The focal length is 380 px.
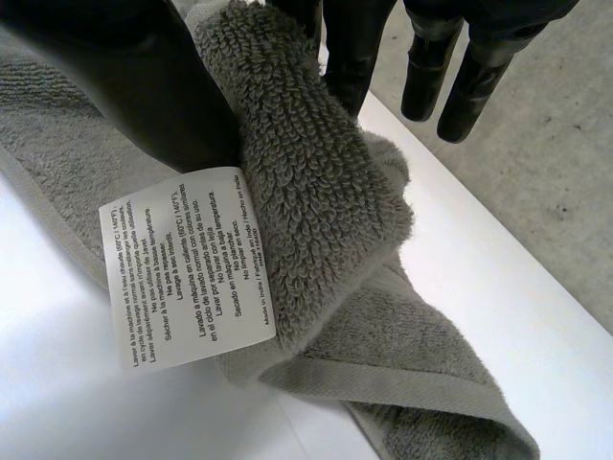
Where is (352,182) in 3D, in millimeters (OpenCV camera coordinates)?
(12, -11, 93)

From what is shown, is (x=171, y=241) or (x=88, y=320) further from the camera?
(x=88, y=320)

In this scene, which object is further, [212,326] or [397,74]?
[397,74]

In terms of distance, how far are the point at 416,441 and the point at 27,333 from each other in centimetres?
18.6

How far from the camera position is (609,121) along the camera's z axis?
0.504 meters

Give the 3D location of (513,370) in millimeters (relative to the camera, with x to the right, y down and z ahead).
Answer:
(206, 140, 366)

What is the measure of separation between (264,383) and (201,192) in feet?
0.375

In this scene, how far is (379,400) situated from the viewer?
0.552 feet

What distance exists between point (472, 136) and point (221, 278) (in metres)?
0.630

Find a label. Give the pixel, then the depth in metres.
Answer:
[187,268], 0.099 metres

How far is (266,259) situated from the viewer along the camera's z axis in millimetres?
97

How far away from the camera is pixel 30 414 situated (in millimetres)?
134

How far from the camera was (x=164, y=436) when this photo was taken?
14.7 cm

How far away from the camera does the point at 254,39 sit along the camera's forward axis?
0.100 meters

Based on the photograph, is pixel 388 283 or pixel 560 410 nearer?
pixel 388 283

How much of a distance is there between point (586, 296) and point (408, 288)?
1.506 ft

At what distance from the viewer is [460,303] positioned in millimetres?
405

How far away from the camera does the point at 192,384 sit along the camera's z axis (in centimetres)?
16.5
